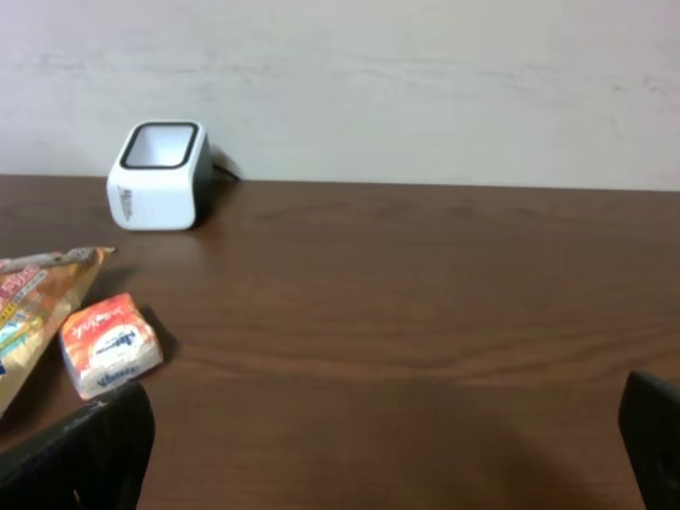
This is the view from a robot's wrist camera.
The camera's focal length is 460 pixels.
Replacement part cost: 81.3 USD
is the pale wall at pixel x=495, y=85 closer than 30 centimetres to the camera

No

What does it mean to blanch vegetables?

Boil briefly, then chill in ice water

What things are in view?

White boxy device, tissue pack, snack-like bag, wooden table, pale wall, gripper fingers

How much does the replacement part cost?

81.3 USD

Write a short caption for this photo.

A robot gripper reaches over a dark wooden table with a few small items on the left.

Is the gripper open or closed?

The gripper is open, with its two dark fingers wide apart.

